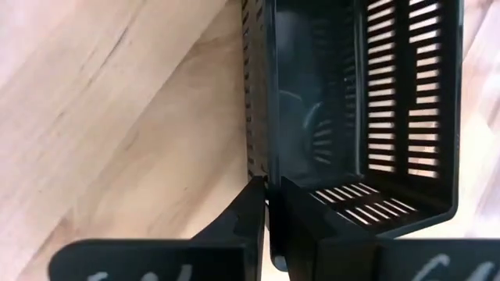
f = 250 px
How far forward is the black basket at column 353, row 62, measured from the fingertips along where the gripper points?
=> 78mm
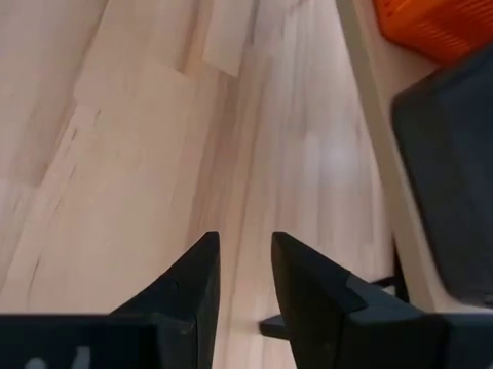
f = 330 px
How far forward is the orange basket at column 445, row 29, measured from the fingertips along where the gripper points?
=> 117mm
